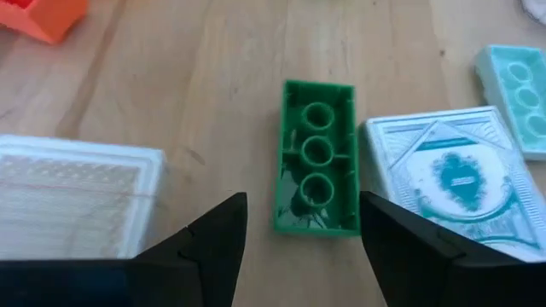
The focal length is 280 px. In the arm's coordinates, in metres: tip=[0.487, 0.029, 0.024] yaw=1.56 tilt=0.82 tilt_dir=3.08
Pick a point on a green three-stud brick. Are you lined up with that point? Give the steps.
Green three-stud brick: at (317, 158)
Where the gripper would land if lowered vertically: (301, 201)
Gap right in the image ~ 0.007 m
Gap up in the image ~ 0.018 m
Image right, in the arm's axes = (cos(yaw), sin(yaw)) = (cos(1.56), sin(1.56)) = (0.011, 1.000)
Image up, in the arm's axes = (-sin(yaw), cos(yaw)) = (-1.000, 0.011)
Move = gap right * image right + gap up * image up = 0.007 * (0.011, 1.000) + 0.018 * (-1.000, 0.011) = (-0.018, 0.007) m
Target = tip + move = (0.487, 0.029) + (-0.018, 0.007) = (0.469, 0.036) m
Distance to move = sqrt((-0.018)**2 + 0.007**2) = 0.019 m
Lined up (within 0.02 m)? 0.019 < 0.02, so yes
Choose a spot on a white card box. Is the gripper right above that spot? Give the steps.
White card box: at (77, 196)
Where the gripper would land if lowered vertically: (301, 201)
Gap right in the image ~ -0.083 m
Gap up in the image ~ -0.002 m
Image right, in the arm's axes = (cos(yaw), sin(yaw)) = (cos(1.56), sin(1.56)) = (0.011, 1.000)
Image up, in the arm's axes = (-sin(yaw), cos(yaw)) = (-1.000, 0.011)
Move = gap right * image right + gap up * image up = -0.083 * (0.011, 1.000) + (-0.002) * (-1.000, 0.011) = (0.001, -0.083) m
Target = tip + move = (0.487, 0.029) + (0.001, -0.083) = (0.488, -0.054) m
Distance to move = sqrt(0.001**2 + (-0.083)**2) = 0.083 m
Lined up (within 0.02 m)? 0.083 >= 0.02, so no
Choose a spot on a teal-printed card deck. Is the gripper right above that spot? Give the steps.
Teal-printed card deck: at (451, 178)
Where the gripper would land if lowered vertically: (301, 201)
Gap right in the image ~ 0.062 m
Gap up in the image ~ 0.010 m
Image right, in the arm's axes = (cos(yaw), sin(yaw)) = (cos(1.56), sin(1.56)) = (0.011, 1.000)
Image up, in the arm's axes = (-sin(yaw), cos(yaw)) = (-1.000, 0.011)
Move = gap right * image right + gap up * image up = 0.062 * (0.011, 1.000) + 0.010 * (-1.000, 0.011) = (-0.009, 0.062) m
Target = tip + move = (0.487, 0.029) + (-0.009, 0.062) = (0.478, 0.091) m
Distance to move = sqrt((-0.009)**2 + 0.062**2) = 0.063 m
Lined up (within 0.02 m)? 0.063 >= 0.02, so no
